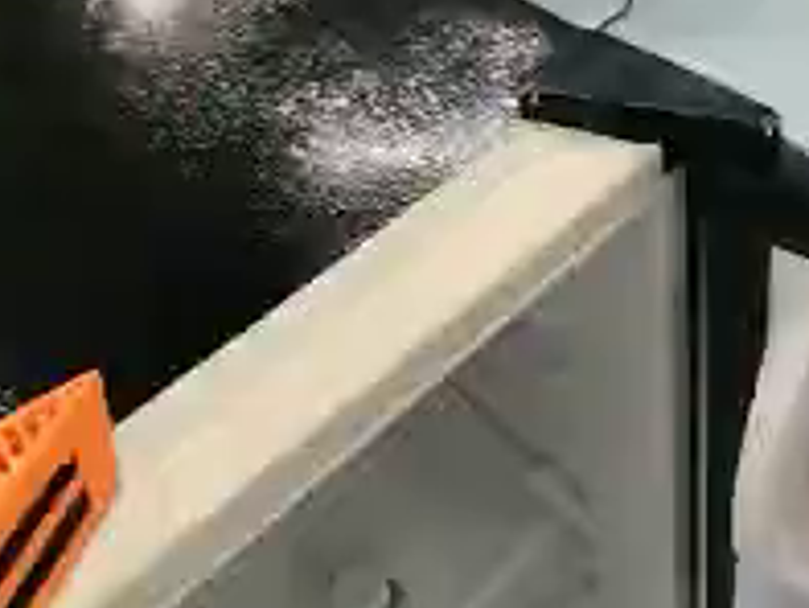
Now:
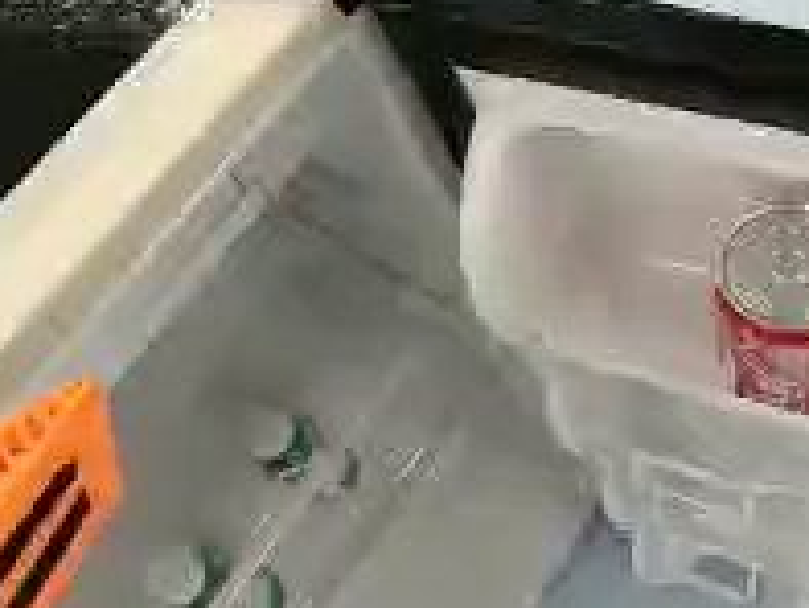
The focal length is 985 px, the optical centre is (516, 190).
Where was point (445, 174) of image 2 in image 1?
[680, 359]
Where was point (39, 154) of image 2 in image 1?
[330, 252]
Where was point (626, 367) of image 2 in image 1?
out of view
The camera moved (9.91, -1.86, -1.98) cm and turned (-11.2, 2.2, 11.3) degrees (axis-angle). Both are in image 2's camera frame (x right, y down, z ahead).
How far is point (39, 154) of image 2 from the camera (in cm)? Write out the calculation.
In image 1: (330, 252)
Lens distortion: small
With the camera's turn undone = (330, 252) rotated by (11.2, -2.2, -11.3) degrees = (287, 99)
Parallax in x = 287 - 39 = 248 px
Pixels from centre = 287 - 516 = -229 px
Depth = (focal length · move right - pixels from centre · move ahead) / parallax = (985 · 9.91 - (-229) · (-1.98)) / 248 = (9761.35 - 453.42) / 248 = 9307.93 / 248 = 37.5 cm
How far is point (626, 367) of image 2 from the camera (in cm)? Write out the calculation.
In image 1: out of view, so can't triangulate
Depth ≈ 44.1 cm
